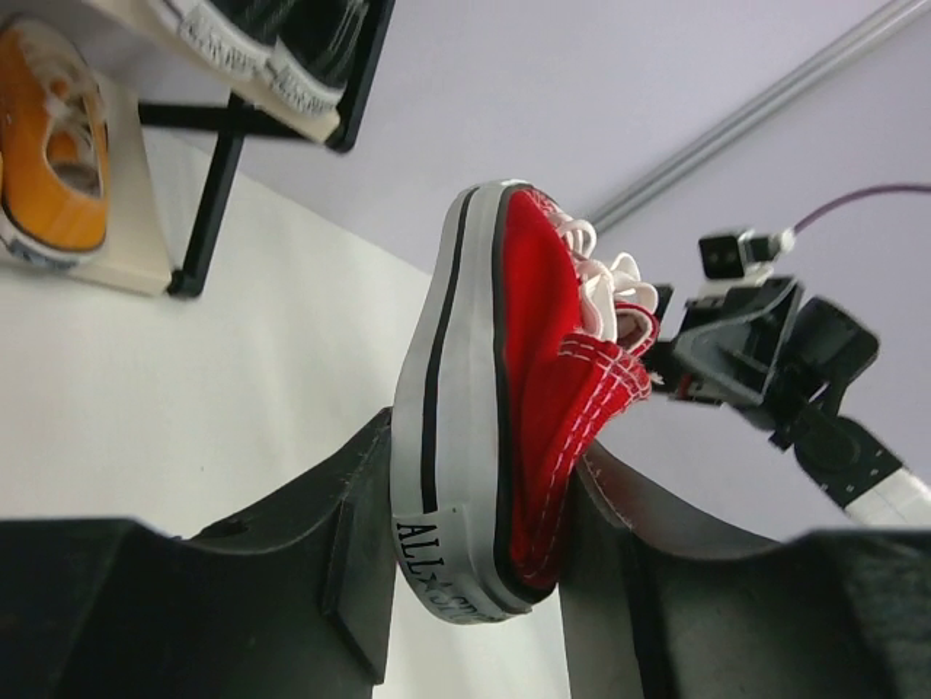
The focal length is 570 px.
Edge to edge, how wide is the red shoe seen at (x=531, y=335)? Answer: The width across the red shoe seen at (x=531, y=335) works out to 4.5 cm.
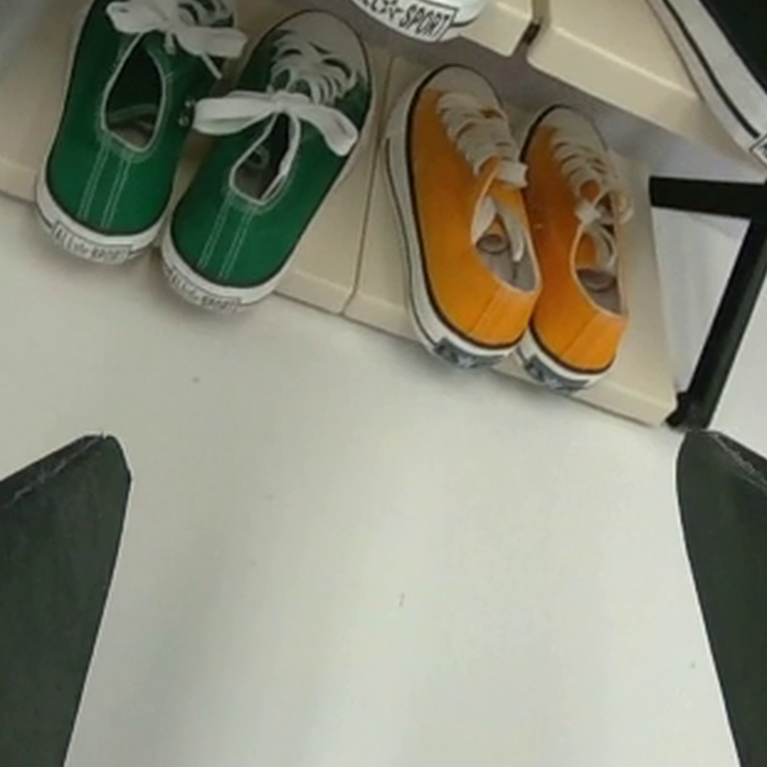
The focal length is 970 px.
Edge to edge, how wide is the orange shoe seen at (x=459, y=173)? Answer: The width across the orange shoe seen at (x=459, y=173) works out to 7.5 cm.
